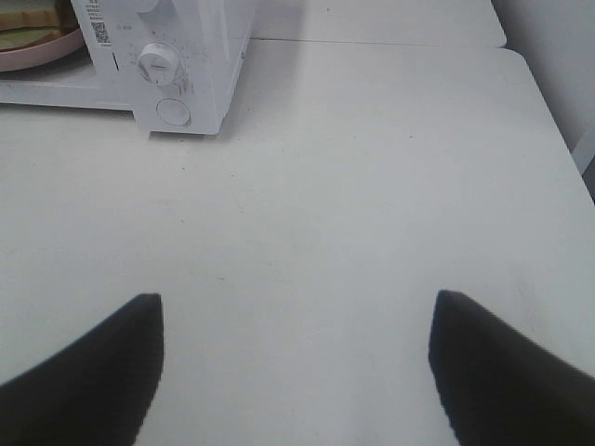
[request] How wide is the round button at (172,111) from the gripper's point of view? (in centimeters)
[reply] Best guess: 4 centimeters.
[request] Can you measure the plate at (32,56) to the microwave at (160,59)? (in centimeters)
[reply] About 19 centimeters apart.
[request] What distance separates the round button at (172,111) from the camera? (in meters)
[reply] It's about 0.51 meters away.
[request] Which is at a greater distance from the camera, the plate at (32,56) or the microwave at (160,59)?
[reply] The plate is the farther one.
